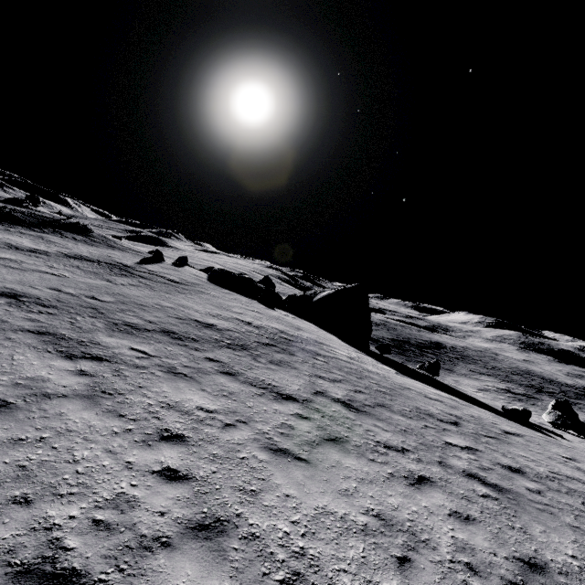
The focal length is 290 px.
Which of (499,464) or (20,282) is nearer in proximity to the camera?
(499,464)

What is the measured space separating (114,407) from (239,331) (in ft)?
31.5

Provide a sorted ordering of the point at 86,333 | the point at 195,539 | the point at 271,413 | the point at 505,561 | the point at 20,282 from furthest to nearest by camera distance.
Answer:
1. the point at 20,282
2. the point at 86,333
3. the point at 271,413
4. the point at 505,561
5. the point at 195,539

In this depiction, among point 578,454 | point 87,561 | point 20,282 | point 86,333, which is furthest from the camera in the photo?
point 20,282

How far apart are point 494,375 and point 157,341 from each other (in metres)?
63.1

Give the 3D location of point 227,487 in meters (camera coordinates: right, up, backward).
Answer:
(-1.13, -3.36, -5.04)

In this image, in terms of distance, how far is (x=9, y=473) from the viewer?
4152mm

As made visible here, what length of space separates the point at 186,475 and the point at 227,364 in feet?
18.6

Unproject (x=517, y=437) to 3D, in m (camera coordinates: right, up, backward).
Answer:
(9.03, -5.80, -11.72)

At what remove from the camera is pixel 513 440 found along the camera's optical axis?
11.3 meters

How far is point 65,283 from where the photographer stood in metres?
15.3

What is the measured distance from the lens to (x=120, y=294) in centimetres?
1627

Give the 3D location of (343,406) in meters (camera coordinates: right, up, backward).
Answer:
(1.71, -3.84, -9.87)

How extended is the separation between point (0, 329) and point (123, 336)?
3.17 metres

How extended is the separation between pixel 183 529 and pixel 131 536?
0.65 meters

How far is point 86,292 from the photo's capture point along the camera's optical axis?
588 inches

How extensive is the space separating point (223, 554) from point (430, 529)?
3.94 m

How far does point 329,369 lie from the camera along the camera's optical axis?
44.9 feet

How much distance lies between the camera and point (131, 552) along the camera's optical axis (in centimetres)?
360

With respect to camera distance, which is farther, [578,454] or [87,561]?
[578,454]

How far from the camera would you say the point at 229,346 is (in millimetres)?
12719

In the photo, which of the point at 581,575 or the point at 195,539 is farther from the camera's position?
the point at 581,575

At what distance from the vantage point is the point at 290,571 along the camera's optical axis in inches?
155
